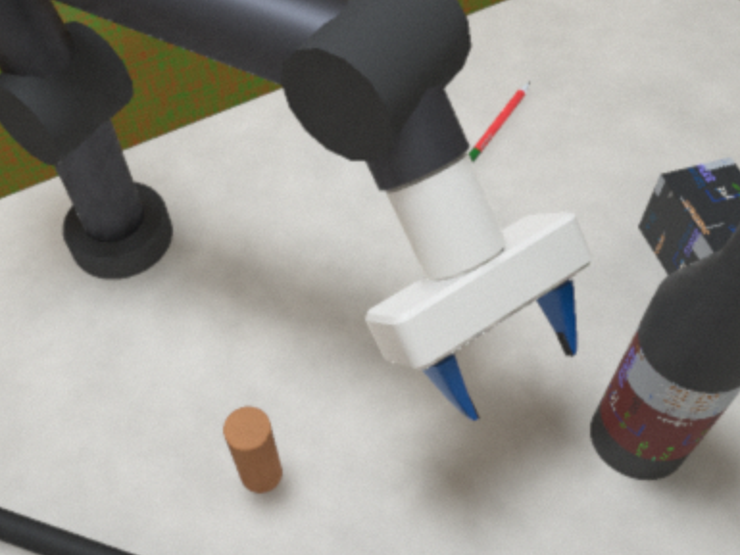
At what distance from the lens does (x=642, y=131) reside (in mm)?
887

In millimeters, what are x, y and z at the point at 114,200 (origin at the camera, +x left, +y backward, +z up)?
(235, -727, 71)

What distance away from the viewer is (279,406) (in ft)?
2.303

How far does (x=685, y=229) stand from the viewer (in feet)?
2.405

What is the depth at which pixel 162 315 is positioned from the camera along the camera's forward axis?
0.758m

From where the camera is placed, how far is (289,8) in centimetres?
48.3

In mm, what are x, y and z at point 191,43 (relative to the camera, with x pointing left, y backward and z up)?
(114, -511, 148)

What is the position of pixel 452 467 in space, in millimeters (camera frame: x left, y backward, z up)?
(-67, -669, -157)

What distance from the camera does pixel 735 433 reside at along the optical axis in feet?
2.257

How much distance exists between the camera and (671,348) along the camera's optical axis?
0.525 m

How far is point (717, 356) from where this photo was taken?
510mm

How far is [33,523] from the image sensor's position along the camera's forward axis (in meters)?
0.616
